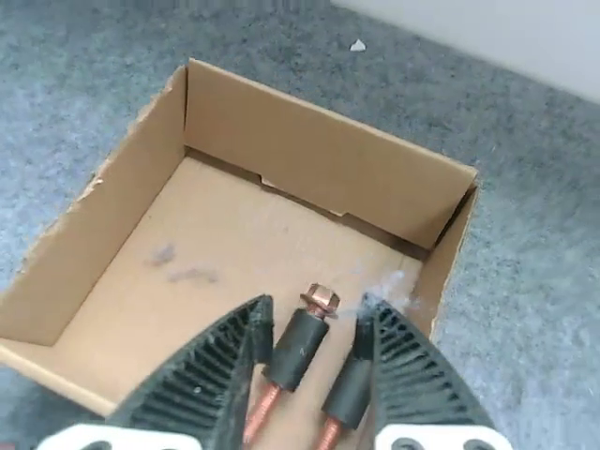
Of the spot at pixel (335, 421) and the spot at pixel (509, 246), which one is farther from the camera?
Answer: the spot at pixel (509, 246)
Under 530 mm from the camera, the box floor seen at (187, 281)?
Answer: yes
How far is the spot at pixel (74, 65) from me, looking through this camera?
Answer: 272 mm
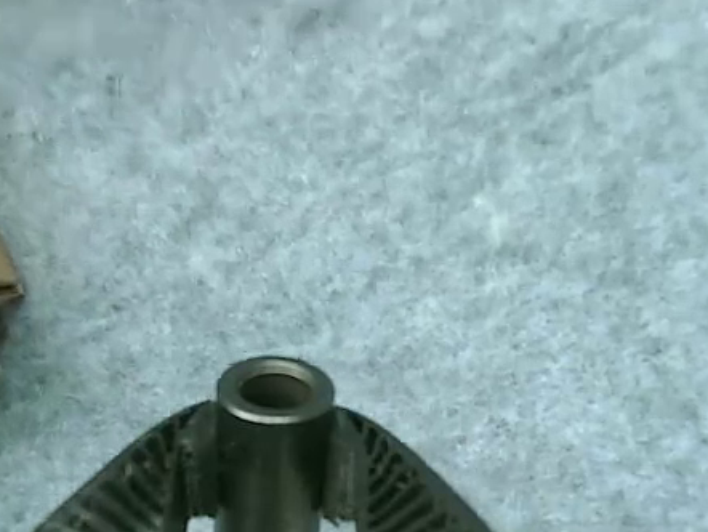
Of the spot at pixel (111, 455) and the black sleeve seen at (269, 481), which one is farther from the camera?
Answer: the spot at pixel (111, 455)
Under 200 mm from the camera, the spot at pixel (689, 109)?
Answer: yes
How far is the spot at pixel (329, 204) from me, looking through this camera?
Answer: 170 mm
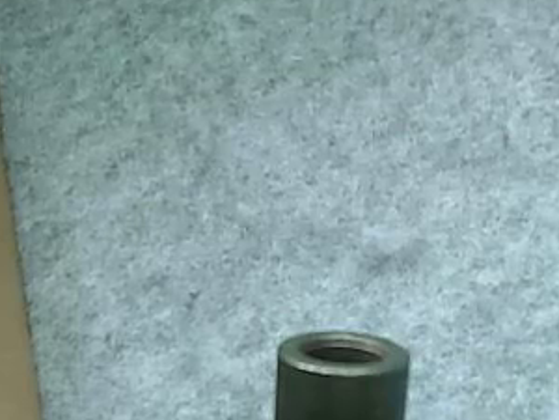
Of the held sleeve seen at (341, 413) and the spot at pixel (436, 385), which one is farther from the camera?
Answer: the spot at pixel (436, 385)
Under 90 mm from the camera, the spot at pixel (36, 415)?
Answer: no
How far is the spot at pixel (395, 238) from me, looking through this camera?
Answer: 208 mm
